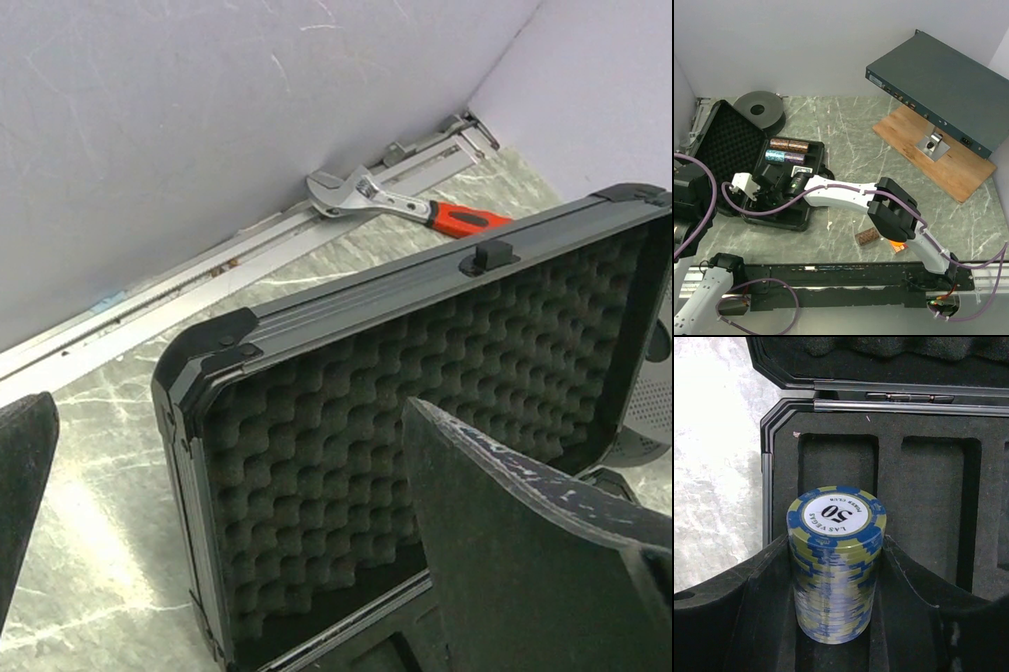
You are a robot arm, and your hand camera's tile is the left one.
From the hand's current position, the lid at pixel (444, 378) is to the right.
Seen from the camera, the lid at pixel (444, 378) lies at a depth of thirty-five centimetres.
